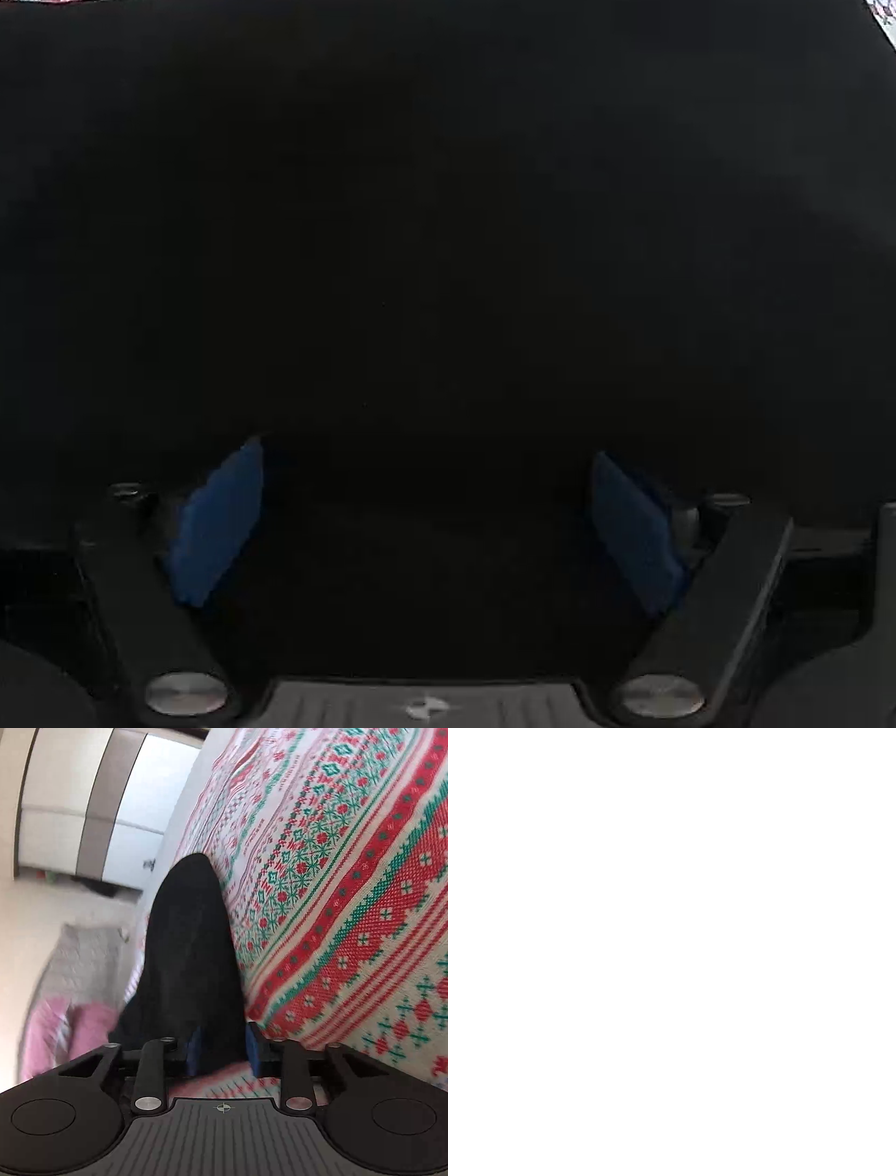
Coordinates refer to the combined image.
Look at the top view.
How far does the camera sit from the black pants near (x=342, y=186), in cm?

16.7 cm

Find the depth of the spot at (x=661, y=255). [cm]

16.8 cm

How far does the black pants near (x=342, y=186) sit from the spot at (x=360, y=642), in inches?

3.6 in

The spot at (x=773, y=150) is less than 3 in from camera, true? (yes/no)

No

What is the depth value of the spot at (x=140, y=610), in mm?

76 mm

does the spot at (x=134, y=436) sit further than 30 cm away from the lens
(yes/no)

No

